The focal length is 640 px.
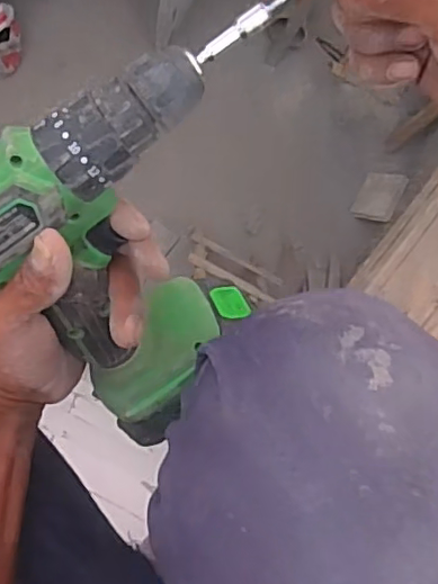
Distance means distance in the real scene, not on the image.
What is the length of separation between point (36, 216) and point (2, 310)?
0.179ft

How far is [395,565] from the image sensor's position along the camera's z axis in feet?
0.604

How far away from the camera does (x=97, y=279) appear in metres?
0.356

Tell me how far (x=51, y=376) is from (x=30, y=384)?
1.6 cm

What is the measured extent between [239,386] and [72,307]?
0.178 meters

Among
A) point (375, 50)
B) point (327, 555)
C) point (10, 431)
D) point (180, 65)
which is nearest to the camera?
point (327, 555)

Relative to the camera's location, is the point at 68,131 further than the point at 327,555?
Yes

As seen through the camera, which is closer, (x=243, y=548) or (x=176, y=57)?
(x=243, y=548)

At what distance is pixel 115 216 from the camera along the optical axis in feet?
1.123

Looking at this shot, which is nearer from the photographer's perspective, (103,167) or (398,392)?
(398,392)

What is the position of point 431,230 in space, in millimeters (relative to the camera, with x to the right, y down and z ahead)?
(207, -63, 640)

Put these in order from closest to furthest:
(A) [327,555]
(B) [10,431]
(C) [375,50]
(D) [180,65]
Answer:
(A) [327,555] → (D) [180,65] → (C) [375,50] → (B) [10,431]

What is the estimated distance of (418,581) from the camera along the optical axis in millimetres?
186

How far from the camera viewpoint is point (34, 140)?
11.56 inches

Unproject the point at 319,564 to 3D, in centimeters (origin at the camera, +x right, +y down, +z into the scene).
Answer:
(2.7, 7.4, 18.5)

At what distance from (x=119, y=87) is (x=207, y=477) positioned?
7.24 inches

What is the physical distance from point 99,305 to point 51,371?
48 millimetres

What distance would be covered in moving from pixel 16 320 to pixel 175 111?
5.26 inches

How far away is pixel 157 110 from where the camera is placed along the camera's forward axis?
0.294m

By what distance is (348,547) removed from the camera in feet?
0.600

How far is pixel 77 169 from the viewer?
29.4 cm

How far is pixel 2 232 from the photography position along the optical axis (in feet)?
0.994

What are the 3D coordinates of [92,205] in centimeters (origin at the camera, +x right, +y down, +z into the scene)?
(-6.6, -4.5, 32.5)
